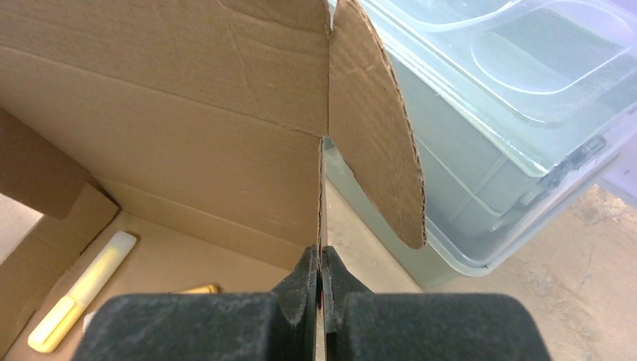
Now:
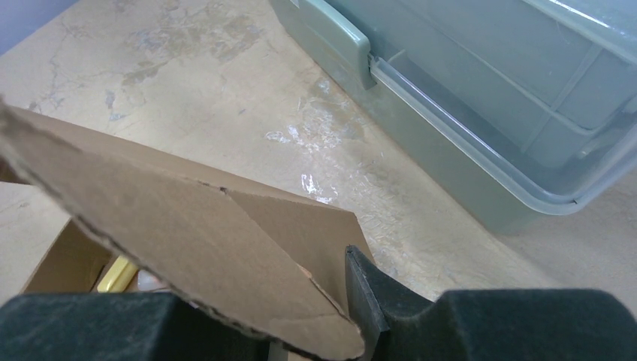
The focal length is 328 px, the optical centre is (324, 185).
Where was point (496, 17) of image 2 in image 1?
[438, 118]
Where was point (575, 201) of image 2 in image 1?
[487, 266]
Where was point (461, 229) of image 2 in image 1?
[395, 281]
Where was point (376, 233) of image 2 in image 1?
hidden
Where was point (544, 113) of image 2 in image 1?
[468, 195]
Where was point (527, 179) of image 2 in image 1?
[453, 244]
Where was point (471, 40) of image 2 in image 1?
[418, 129]
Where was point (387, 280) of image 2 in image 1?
on the gripper
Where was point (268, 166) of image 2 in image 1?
hidden
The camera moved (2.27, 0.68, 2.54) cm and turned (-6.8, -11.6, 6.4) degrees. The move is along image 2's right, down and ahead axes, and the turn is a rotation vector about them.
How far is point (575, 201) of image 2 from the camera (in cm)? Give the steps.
In image 1: (487, 266)
Lens distortion: small
With the camera's turn undone = (487, 266) rotated by (6.8, 11.6, -6.4) degrees = (583, 209)
Disparity in x = 583 − 575 = 8 px, too small to triangulate
Depth by eye ≈ 18.1 cm
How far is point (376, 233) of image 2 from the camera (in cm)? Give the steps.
In image 1: hidden, so can't triangulate
Depth by eye ≈ 31.4 cm
